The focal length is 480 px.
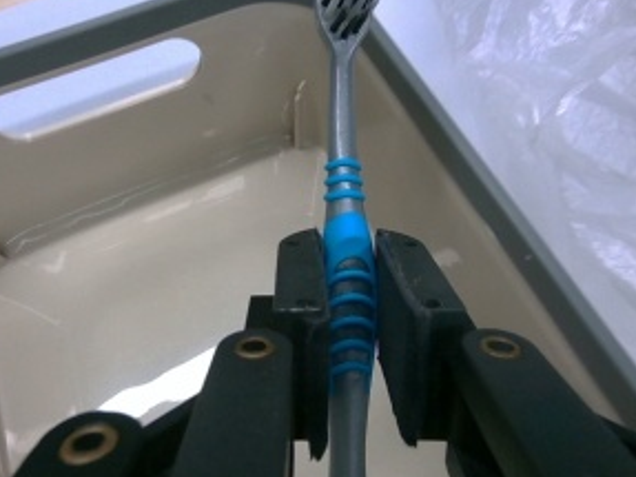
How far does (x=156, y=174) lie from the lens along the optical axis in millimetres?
227

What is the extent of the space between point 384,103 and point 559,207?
0.376ft

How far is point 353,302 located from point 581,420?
0.153ft

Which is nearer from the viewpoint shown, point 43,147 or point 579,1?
point 43,147

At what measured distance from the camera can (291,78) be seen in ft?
0.676

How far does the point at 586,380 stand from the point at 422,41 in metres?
0.211

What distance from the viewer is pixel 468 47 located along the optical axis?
268mm

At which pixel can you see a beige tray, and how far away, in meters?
(114, 38), 0.169 meters

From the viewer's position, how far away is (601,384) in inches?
4.58

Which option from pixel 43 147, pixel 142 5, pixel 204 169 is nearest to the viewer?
pixel 142 5

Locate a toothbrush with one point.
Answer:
[344,207]

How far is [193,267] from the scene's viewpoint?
0.216 meters

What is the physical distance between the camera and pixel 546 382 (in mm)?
62

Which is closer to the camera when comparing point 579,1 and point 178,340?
point 178,340

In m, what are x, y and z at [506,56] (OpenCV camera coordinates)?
(0.103, -0.100, 0.265)

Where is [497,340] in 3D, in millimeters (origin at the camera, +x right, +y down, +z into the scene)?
(27, 15, 72)

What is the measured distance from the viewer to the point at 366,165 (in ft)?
0.656

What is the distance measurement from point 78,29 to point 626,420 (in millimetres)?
197

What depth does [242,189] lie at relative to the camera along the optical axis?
23.2 cm
